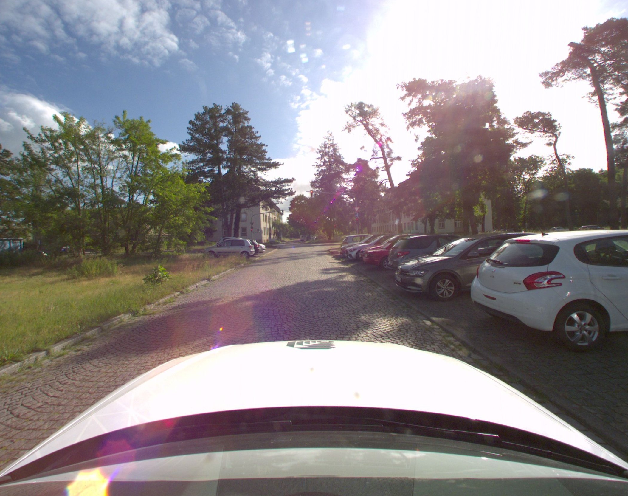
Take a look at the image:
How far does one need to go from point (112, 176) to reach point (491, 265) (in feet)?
81.4

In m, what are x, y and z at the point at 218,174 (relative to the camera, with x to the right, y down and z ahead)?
(-13.90, -10.49, 40.66)

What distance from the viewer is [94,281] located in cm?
1095

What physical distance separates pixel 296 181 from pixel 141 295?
36.9 metres

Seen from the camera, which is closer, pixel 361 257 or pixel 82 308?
pixel 82 308

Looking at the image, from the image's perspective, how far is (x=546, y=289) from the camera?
3.89 metres

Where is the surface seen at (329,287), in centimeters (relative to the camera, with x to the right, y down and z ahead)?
(45, 115, 881)

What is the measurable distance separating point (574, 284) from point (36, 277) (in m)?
16.8

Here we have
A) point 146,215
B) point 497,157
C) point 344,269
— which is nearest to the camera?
point 344,269

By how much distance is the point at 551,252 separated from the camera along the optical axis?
13.2 feet

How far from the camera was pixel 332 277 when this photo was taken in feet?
34.6

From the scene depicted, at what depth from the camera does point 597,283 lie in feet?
12.5

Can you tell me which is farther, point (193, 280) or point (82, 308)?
point (193, 280)

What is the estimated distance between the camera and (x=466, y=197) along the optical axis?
2273 centimetres

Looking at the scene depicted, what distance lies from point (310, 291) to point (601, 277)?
5625mm

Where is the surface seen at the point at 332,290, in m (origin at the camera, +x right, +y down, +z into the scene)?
(0.50, 1.14, 8.10)

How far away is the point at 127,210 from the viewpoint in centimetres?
2043

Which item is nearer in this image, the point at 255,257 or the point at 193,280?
the point at 193,280

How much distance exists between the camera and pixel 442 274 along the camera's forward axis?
6758 mm

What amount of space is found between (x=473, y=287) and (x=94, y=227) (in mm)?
21956

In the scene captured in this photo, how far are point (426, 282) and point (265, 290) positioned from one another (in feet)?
14.1

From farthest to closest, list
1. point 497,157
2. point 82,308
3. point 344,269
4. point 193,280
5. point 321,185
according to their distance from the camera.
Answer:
1. point 321,185
2. point 497,157
3. point 344,269
4. point 193,280
5. point 82,308

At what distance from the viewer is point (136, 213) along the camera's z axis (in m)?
20.1
